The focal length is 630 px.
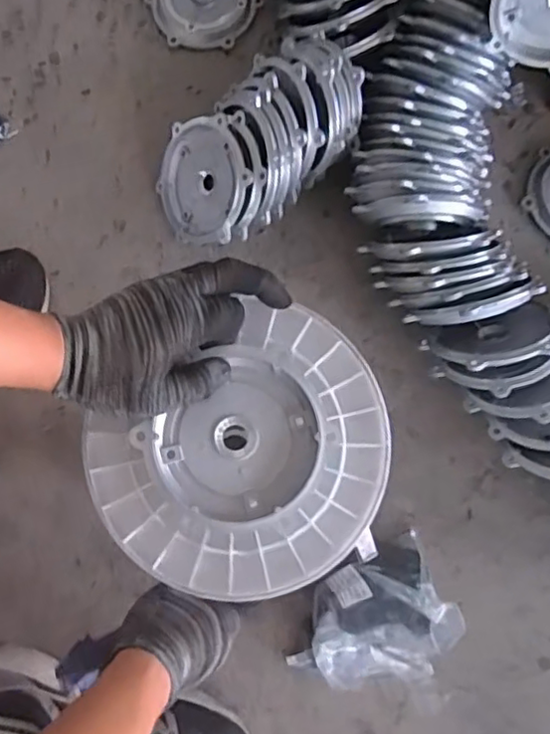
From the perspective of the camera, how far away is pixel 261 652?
656 millimetres

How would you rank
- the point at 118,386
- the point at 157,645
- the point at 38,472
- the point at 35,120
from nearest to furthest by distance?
the point at 118,386 → the point at 157,645 → the point at 38,472 → the point at 35,120

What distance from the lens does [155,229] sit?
70.9cm

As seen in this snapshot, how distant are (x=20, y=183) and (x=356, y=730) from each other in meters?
0.699

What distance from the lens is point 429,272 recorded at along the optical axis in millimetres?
613

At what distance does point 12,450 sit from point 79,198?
30.0 cm

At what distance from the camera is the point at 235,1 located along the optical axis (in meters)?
0.753

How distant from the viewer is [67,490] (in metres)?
0.661

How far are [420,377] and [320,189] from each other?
0.241 m

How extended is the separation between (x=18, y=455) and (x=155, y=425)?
0.300 meters

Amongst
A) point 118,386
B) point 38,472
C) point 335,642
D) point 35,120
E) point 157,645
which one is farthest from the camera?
point 35,120

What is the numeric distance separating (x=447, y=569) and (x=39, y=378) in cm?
48.0

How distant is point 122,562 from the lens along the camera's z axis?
648 millimetres

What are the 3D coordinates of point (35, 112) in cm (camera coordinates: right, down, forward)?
(-29.3, -31.0, 73.7)

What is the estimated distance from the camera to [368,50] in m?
0.685

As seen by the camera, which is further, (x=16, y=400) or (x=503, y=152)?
(x=503, y=152)

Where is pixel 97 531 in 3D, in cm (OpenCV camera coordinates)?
(-19.0, 17.5, 65.6)

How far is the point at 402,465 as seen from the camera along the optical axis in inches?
27.34

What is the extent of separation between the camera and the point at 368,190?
0.643 metres

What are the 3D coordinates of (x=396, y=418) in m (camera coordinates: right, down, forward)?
(0.130, 0.056, 0.708)

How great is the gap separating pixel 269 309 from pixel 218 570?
0.192 meters

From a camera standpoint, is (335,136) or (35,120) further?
(35,120)
